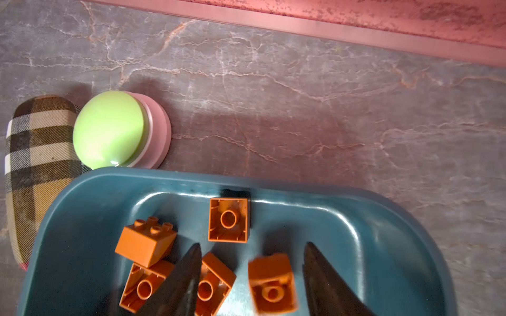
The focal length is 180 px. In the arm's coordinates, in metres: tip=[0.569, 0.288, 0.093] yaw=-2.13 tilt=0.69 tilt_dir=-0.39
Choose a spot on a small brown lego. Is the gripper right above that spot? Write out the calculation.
Small brown lego: at (271, 278)
Where the gripper would land: (258, 229)
Offset right in the image ≈ 0.012 m
Offset up in the image ≈ -0.021 m
Image right, in the arm's axes = (cos(yaw), sin(yaw)) = (cos(-2.13), sin(-2.13)) = (-0.531, -0.848)
Image up, in the arm's axes = (-sin(yaw), cos(yaw)) = (0.848, -0.531)
Move = offset right × image right + offset up × image up = 0.012 × (-0.531, -0.848) + (-0.021) × (0.848, -0.531) = (-0.024, 0.001) m
New position = tip + move = (0.569, 0.288) + (-0.024, 0.001) = (0.545, 0.289) m
Length of the move = √((-0.024)² + 0.001²) = 0.024 m
Lined up (within 0.02 m)? 0.024 ≥ 0.02, so no
